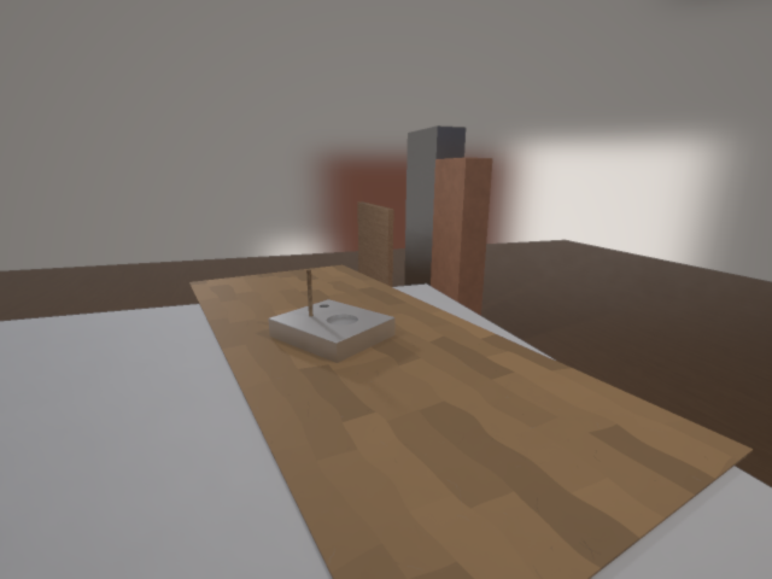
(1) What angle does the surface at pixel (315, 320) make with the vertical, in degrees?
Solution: 88 degrees.
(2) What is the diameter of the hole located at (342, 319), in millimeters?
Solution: 32 millimeters.
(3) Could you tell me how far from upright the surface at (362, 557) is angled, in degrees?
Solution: 90 degrees.
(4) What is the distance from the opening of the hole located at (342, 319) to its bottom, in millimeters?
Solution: 3 millimeters.
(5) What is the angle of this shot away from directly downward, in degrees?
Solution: 74 degrees.
